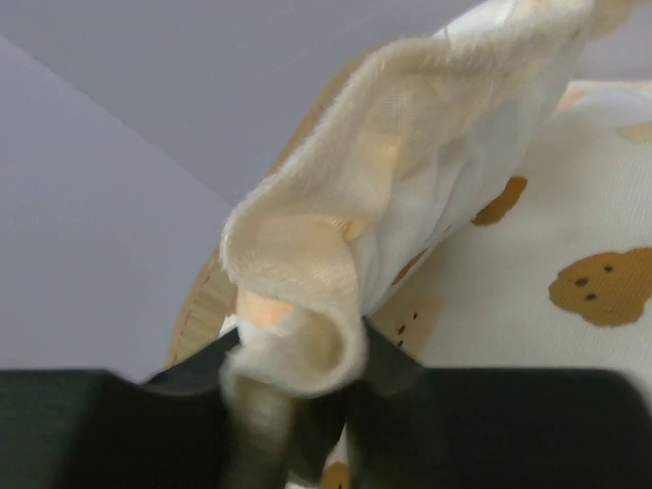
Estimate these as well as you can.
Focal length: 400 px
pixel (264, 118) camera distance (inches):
19.0
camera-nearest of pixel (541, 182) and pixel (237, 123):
pixel (541, 182)
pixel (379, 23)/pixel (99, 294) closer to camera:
pixel (379, 23)
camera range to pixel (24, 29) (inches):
18.6
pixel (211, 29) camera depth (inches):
15.2
